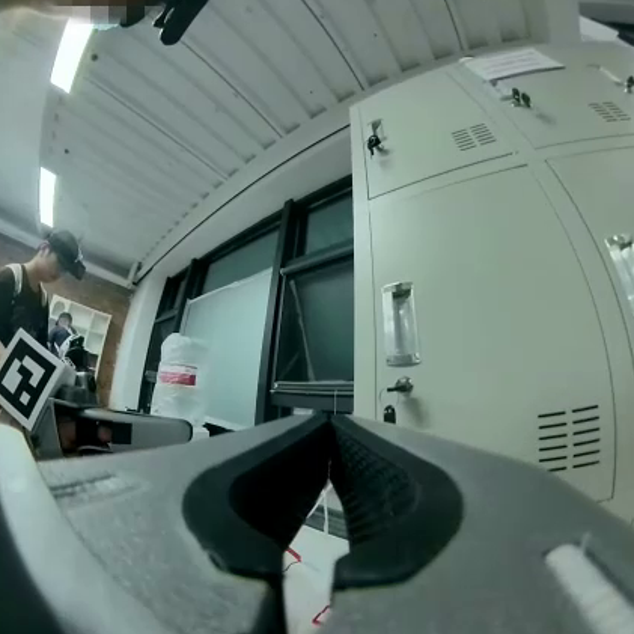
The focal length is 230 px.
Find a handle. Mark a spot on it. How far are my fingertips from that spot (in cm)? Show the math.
Where the fingertips would meet: at (316, 404), depth ≈ 10.7 cm
Handle: at (401, 326), depth ≈ 27.8 cm
Ahead = object depth − fingertip depth = 27.8 − 10.7 = 17.1 cm
Right of the fingertips ≈ 9.6 cm
Down from the fingertips ≈ -1.8 cm
Distance = √(ahead² + right² + down²) = √(17.1² + 9.6² + (-1.8)²) = 19.7 cm
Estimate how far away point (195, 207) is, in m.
2.285
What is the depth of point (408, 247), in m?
0.311
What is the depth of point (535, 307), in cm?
19.7
